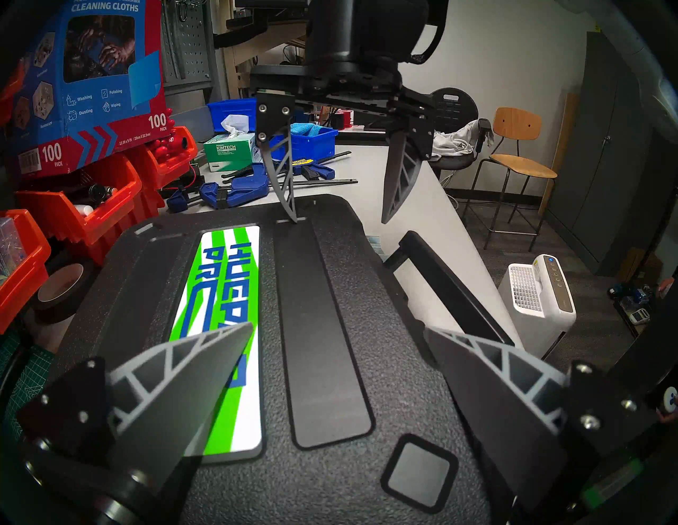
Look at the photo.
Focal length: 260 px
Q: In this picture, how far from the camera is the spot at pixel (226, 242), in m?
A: 0.172
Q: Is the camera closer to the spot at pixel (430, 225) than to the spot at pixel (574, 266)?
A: Yes
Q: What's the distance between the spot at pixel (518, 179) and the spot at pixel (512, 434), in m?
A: 3.065
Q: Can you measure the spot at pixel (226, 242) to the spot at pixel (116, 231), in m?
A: 0.309
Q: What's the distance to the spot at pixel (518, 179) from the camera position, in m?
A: 2.391
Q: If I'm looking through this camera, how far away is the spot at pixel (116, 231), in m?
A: 0.341
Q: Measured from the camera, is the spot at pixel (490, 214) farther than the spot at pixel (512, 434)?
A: Yes
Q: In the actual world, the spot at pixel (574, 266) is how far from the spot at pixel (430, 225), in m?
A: 2.118
